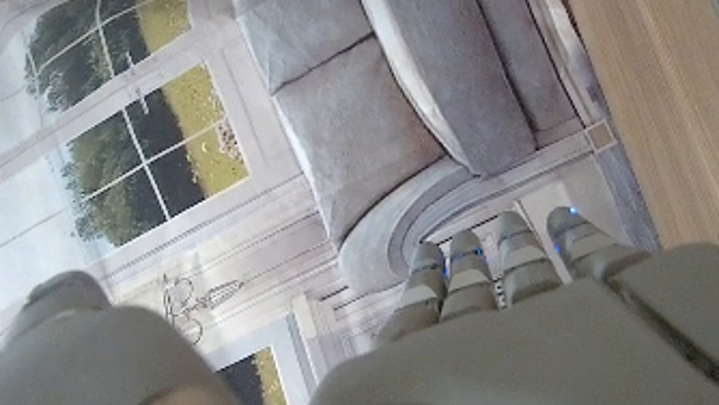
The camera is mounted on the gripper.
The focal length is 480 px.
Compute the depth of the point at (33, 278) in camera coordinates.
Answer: around 687 mm
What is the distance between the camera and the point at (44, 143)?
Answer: around 694 mm
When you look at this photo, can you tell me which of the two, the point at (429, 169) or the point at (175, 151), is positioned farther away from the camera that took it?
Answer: the point at (175, 151)
